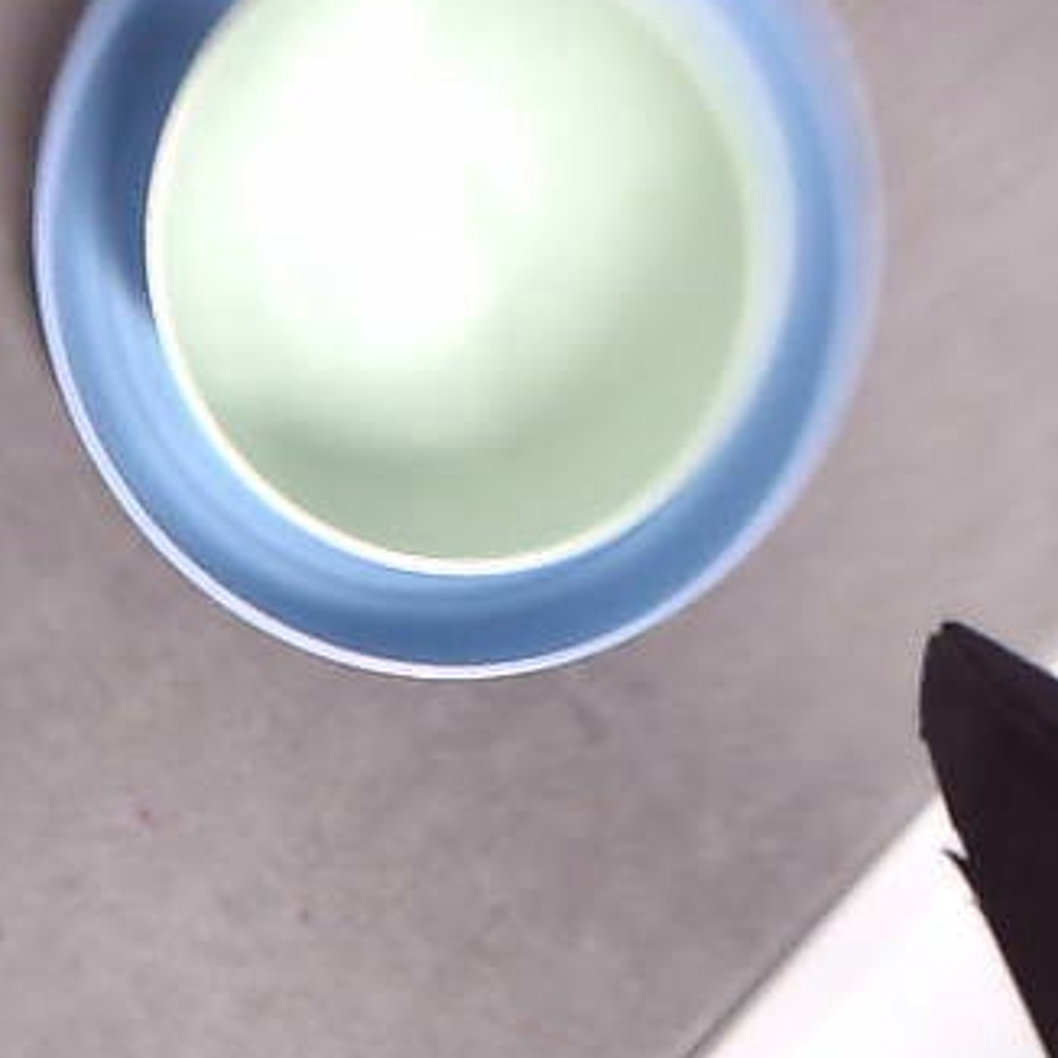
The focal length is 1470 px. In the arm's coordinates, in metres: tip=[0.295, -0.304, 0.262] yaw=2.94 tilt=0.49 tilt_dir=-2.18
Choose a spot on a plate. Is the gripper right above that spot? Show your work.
Plate: pixel (102, 189)
Where the gripper would land: (191, 532)
Offset right in the picture ≈ -0.021 m
Offset up in the picture ≈ 0.078 m
Picture right, in the arm's axes = (cos(yaw), sin(yaw)) = (cos(2.94), sin(2.94)) = (-0.980, 0.200)
Picture up, in the arm's axes = (-sin(yaw), cos(yaw)) = (-0.200, -0.980)
Move = offset right · picture right + offset up · picture up = -0.021 · (-0.980, 0.200) + 0.078 · (-0.200, -0.980) = (0.005, -0.081) m
New position = tip + move = (0.295, -0.304) + (0.005, -0.081) = (0.300, -0.385) m
Distance to move = √(0.005² + (-0.081)²) = 0.081 m
Lined up (within 0.02 m)? 0.081 ≥ 0.02, so no
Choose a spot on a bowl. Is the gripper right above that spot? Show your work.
Bowl: pixel (446, 232)
Where the gripper would land: (191, 532)
Offset right in the picture ≈ 0.063 m
Offset up in the picture ≈ 0.073 m
Picture right, in the arm's axes = (cos(yaw), sin(yaw)) = (cos(2.94), sin(2.94)) = (-0.980, 0.200)
Picture up, in the arm's axes = (-sin(yaw), cos(yaw)) = (-0.200, -0.980)
Move = offset right · picture right + offset up · picture up = 0.063 · (-0.980, 0.200) + 0.073 · (-0.200, -0.980) = (-0.076, -0.059) m
New position = tip + move = (0.295, -0.304) + (-0.076, -0.059) = (0.219, -0.363) m
Distance to move = √((-0.076)² + (-0.059)²) = 0.096 m
Lined up (within 0.02 m)? 0.096 ≥ 0.02, so no
